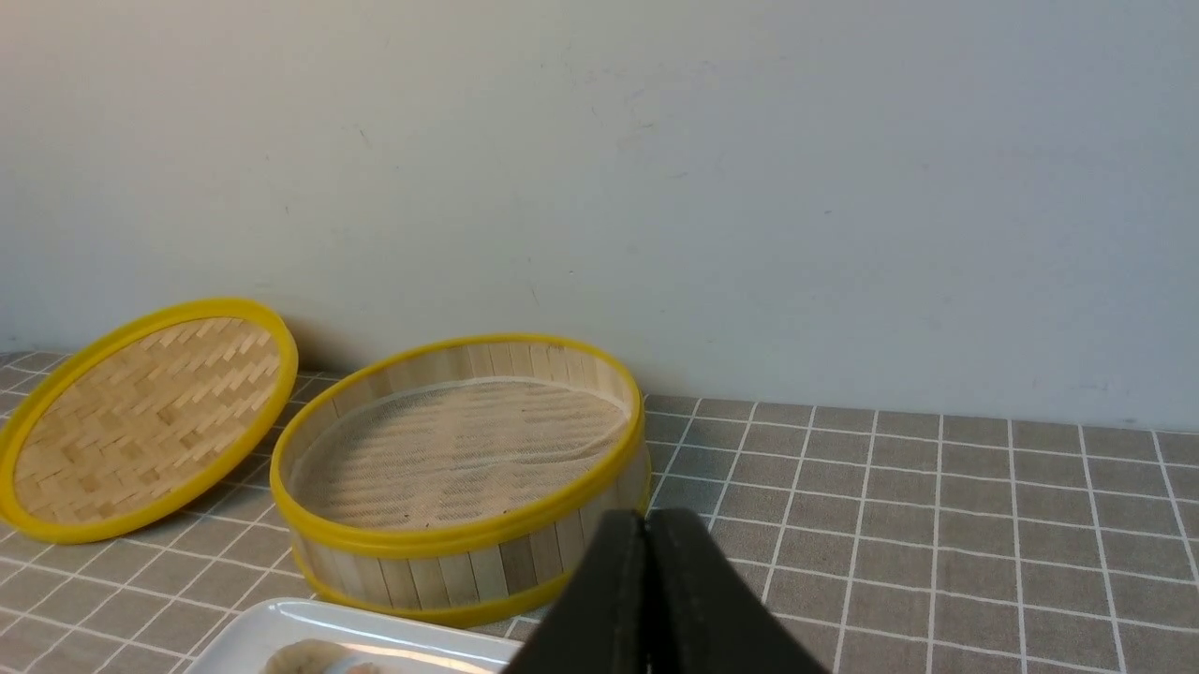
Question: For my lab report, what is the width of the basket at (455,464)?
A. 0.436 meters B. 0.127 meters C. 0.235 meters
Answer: C

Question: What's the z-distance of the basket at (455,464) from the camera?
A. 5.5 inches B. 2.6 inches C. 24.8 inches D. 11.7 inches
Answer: C

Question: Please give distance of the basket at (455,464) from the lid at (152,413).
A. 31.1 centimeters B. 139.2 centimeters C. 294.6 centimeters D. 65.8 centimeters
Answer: A

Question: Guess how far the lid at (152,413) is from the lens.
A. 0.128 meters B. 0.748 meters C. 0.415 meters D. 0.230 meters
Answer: B

